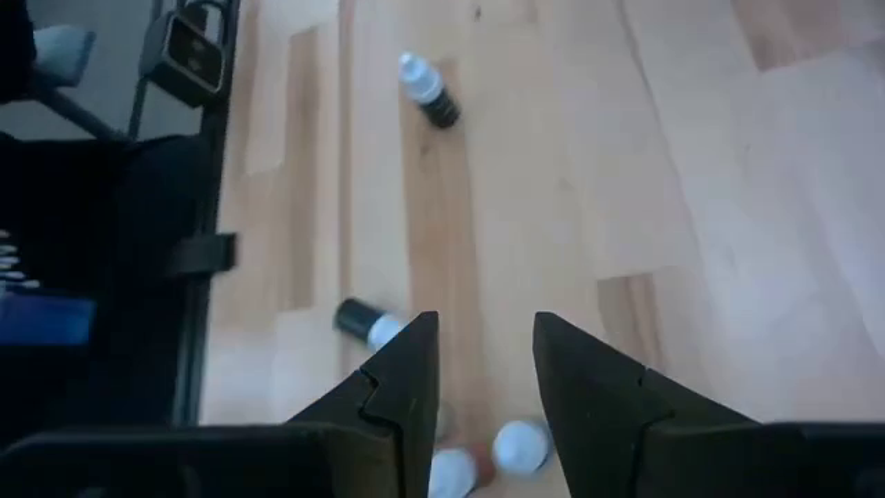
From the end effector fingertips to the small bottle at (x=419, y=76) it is 0.152 metres.
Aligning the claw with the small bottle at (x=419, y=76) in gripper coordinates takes 0.022 metres to the left and 0.059 metres up.
